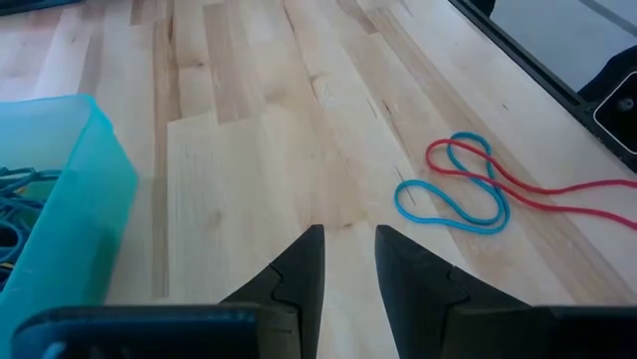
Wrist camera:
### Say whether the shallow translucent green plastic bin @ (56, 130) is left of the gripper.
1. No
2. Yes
2.

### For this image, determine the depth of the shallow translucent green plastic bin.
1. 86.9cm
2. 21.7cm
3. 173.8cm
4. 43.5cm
2.

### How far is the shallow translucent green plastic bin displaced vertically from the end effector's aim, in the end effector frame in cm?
1.5cm up

